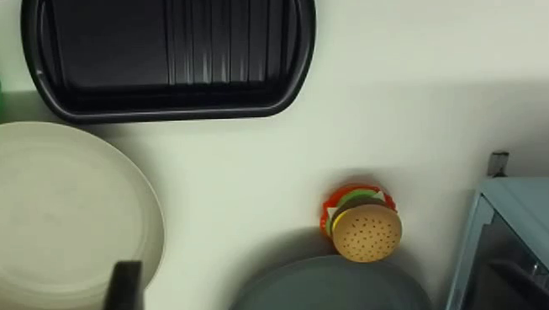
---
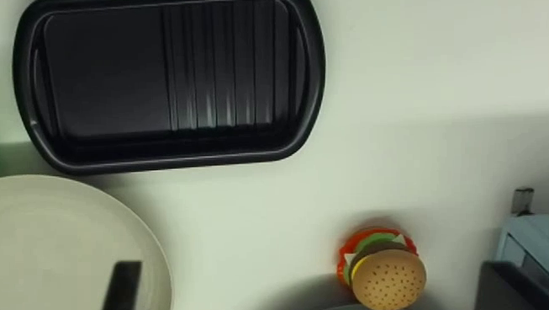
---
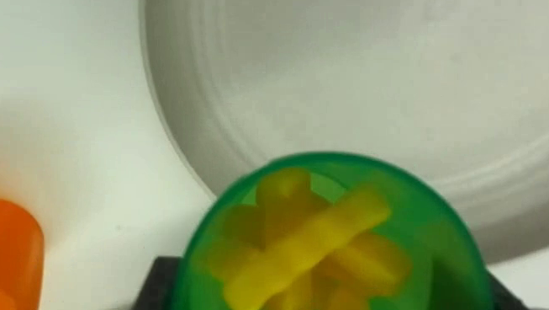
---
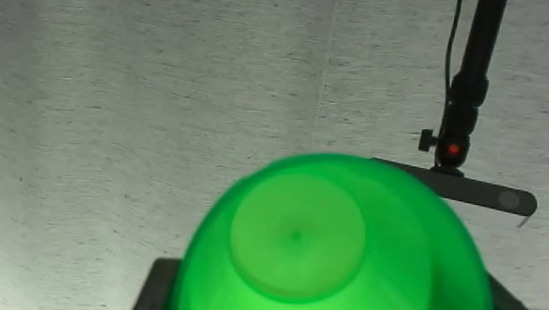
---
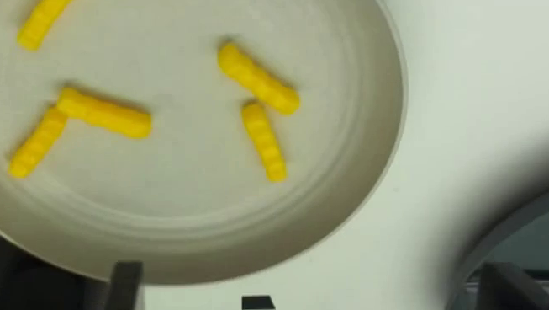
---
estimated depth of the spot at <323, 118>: 353 millimeters
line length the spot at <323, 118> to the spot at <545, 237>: 183 millimeters
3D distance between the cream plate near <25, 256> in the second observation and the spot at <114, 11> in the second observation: 255 millimeters
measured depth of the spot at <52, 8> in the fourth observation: 970 millimeters
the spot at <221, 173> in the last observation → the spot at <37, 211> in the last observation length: 118 millimeters
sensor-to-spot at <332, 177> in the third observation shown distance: 163 millimeters
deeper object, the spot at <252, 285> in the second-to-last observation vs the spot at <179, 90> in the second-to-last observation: the spot at <179, 90> in the second-to-last observation
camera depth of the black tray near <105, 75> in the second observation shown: 518 millimeters
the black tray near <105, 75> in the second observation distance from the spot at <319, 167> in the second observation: 214 millimeters
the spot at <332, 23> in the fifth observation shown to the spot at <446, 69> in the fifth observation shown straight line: 76 millimeters
